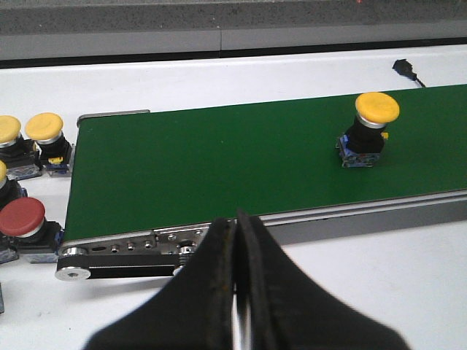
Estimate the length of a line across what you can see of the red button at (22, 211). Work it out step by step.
Real span ≈ 3.6 cm
Opposite edges: (22, 197), (22, 235)
Apparent span = 235 − 197 = 38 px
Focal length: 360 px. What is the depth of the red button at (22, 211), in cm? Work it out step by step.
Distance = focal length × real span / apparent span = 360 × 3.6 / 38 = 34.1 cm
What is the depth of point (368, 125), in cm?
32.7
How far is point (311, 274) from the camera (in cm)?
37.0
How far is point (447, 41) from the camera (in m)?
0.635
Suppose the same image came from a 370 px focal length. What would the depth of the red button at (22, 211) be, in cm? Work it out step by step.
Distance = focal length × real span / apparent span = 370 × 3.6 / 38 = 35.1 cm
